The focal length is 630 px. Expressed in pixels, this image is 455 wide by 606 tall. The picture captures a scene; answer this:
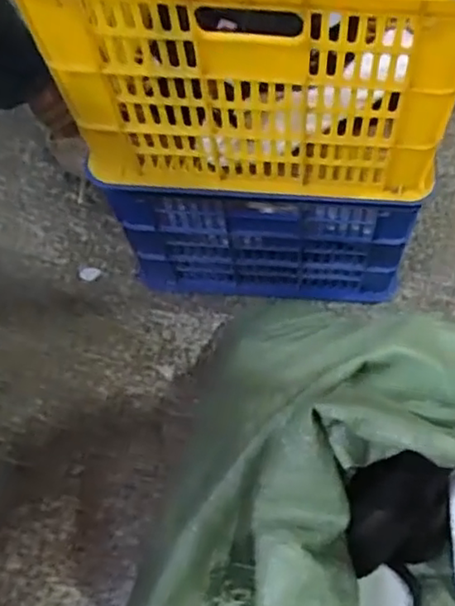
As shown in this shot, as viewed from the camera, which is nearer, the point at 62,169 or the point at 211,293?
the point at 211,293

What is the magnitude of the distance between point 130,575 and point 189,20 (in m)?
0.68

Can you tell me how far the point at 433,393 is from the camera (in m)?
0.72

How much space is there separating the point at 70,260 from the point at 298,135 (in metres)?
0.55

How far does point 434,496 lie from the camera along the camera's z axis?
0.77 metres

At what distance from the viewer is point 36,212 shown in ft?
3.66

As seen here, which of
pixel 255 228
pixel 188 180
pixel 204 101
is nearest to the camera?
pixel 204 101

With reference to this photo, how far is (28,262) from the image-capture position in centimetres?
107.6

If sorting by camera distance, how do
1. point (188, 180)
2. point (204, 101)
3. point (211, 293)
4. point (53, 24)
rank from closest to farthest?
1. point (53, 24)
2. point (204, 101)
3. point (188, 180)
4. point (211, 293)

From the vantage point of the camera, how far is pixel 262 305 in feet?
3.23

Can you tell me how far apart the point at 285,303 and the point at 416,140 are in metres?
0.42

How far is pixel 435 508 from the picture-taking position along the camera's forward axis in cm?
76.5

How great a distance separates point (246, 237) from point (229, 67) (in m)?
0.32

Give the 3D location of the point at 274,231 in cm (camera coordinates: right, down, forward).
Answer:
(6.4, -9.9, 82.1)

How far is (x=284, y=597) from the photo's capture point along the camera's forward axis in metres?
0.61

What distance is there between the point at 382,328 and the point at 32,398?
1.733 ft

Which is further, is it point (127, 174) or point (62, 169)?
point (62, 169)

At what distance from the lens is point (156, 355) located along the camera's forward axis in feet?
3.23

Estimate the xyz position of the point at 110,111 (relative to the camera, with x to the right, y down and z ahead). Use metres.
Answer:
(-0.115, -0.197, 0.640)

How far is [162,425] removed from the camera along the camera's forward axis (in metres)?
0.94

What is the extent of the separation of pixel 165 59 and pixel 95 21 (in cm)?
7.0

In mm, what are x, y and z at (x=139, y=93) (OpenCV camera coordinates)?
(-84, -208, 611)

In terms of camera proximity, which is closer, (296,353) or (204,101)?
(204,101)
